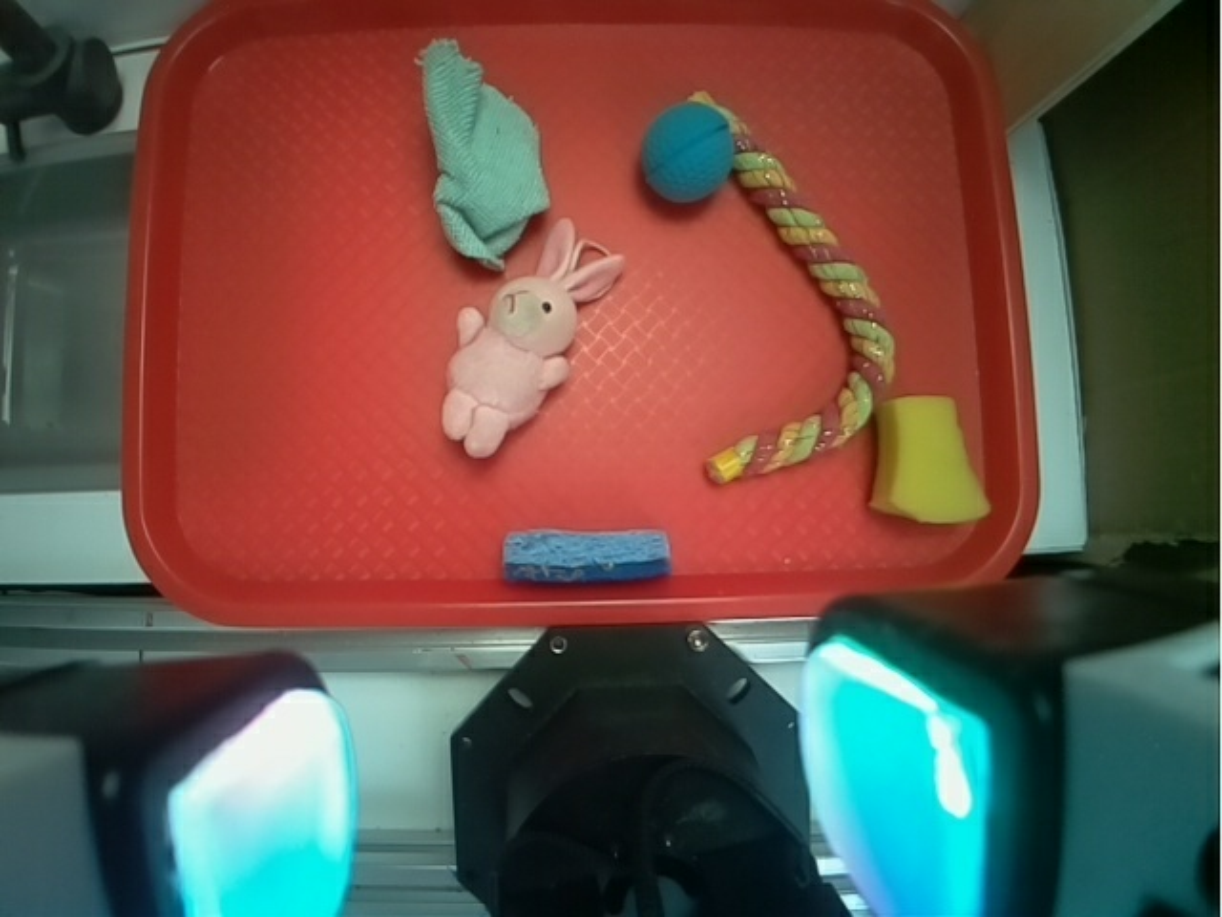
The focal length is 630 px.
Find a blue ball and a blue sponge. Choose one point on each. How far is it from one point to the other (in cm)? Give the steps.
Blue ball: at (686, 151), depth ≈ 26.2 cm
Blue sponge: at (587, 556), depth ≈ 26.0 cm
Difference in the image plane ≈ 17.5 cm
Depth difference = 26.2 - 26.0 = 0.2 cm
Distance = √(difference in the image plane² + depth difference²) = √(17.5² + 0.2²) = 17.5 cm
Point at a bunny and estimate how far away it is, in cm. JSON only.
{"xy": [512, 352], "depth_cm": 25.4}
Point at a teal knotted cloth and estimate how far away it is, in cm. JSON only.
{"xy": [485, 155], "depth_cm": 25.3}
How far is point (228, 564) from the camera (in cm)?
28.1
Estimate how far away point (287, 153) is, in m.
0.29
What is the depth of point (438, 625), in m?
0.27
